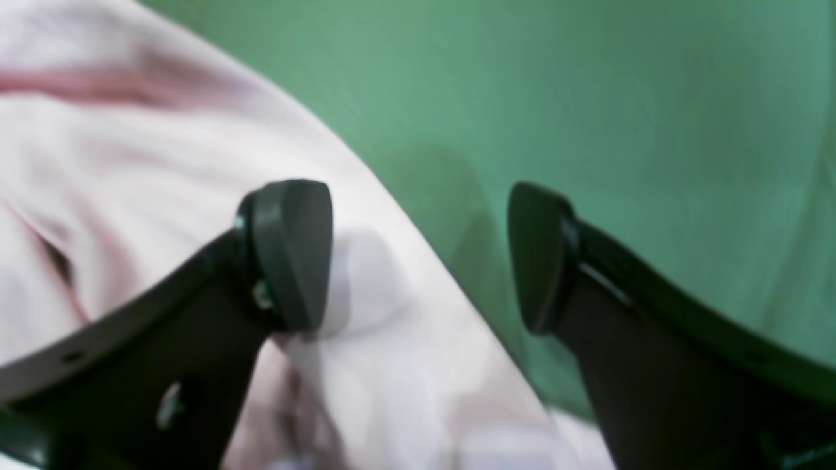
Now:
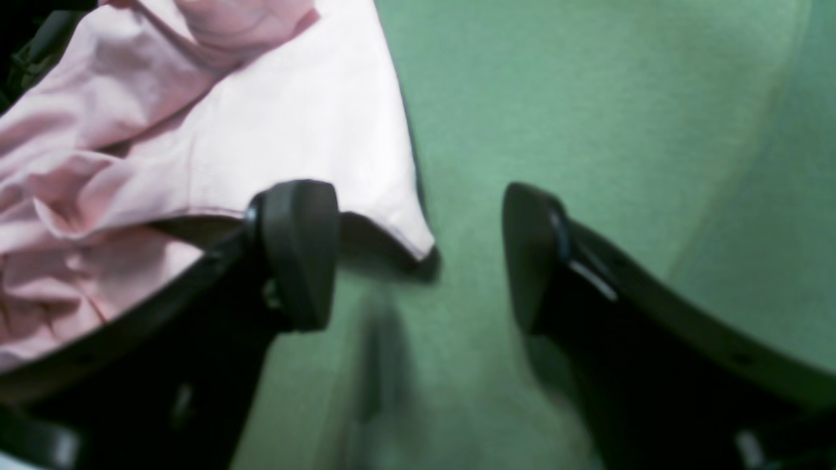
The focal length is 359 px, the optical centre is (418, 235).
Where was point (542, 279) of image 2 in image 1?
on the gripper
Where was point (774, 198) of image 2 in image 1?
[153, 157]
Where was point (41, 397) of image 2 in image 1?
on the gripper
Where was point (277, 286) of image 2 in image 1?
on the gripper
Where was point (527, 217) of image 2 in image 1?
on the gripper
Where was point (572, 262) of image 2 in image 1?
on the gripper
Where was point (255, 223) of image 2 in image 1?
on the gripper
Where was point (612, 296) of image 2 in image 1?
on the gripper
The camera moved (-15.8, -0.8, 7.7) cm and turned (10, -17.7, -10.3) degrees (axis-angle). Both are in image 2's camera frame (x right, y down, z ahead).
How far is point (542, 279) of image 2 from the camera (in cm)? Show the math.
Same point in image 1: it moves with the camera, so can't triangulate
Depth ≈ 8.0 cm
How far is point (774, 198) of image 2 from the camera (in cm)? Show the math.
Same point in image 1: (153, 157)
Lens distortion: small
Without the rotation = (153, 157) rotated by (-10, 17.7, 10.3) degrees = (310, 198)
Shift in x = 310 - 774 = -464 px
Pixels from centre = 310 - 418 = -108 px
Depth = (focal length · move right - pixels from centre · move ahead) / shift = (359 · (-15.8) - (-108) · 7.7) / (-464) = (-5672.2 - (-831.6)) / (-464) = -4840.6 / (-464) = 10.4 cm
